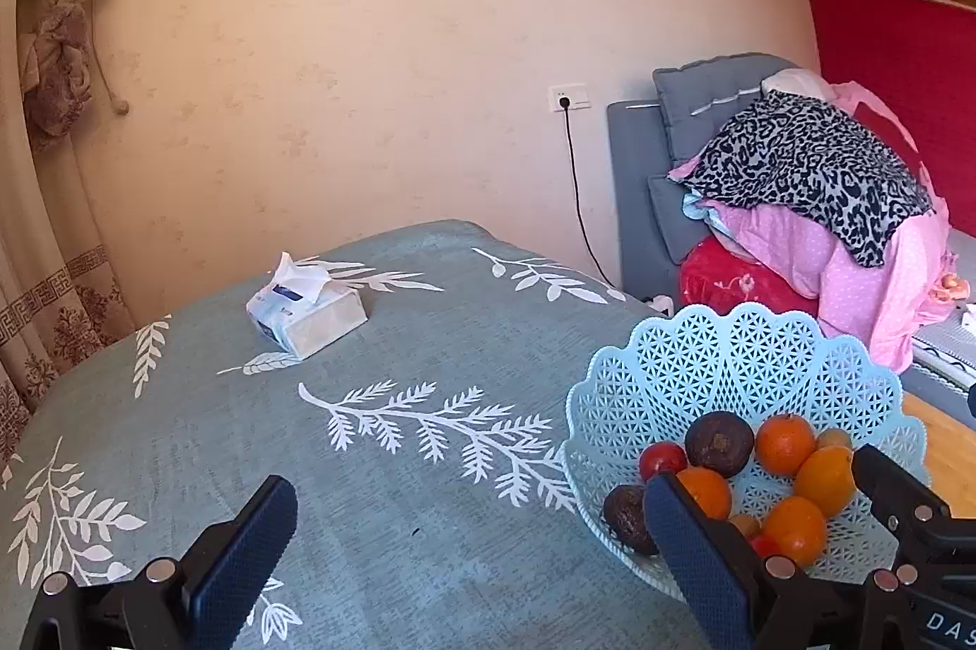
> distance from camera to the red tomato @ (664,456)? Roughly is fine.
about 0.22 m
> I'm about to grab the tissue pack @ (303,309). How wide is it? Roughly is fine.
about 0.09 m
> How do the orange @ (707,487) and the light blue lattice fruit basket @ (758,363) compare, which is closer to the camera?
the orange
